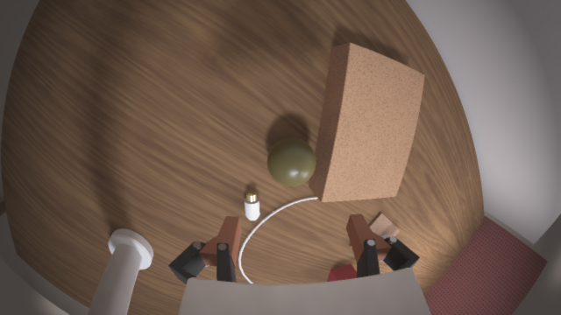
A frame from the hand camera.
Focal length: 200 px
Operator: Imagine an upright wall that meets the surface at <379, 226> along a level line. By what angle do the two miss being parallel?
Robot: approx. 90°
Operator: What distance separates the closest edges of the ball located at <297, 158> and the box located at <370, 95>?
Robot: approx. 1.5 cm
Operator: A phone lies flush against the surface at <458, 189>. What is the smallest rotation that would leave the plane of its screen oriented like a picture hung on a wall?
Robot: approx. 90°
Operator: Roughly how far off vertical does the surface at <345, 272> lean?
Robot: approx. 0°
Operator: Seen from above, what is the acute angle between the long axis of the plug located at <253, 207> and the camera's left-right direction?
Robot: approx. 89°
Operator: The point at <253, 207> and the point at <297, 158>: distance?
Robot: approx. 10.6 cm
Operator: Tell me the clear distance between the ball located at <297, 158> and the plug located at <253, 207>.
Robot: approx. 4.0 cm
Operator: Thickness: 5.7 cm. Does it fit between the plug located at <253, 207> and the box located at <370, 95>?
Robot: yes
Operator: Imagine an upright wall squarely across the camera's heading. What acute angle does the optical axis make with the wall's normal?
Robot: approx. 66°
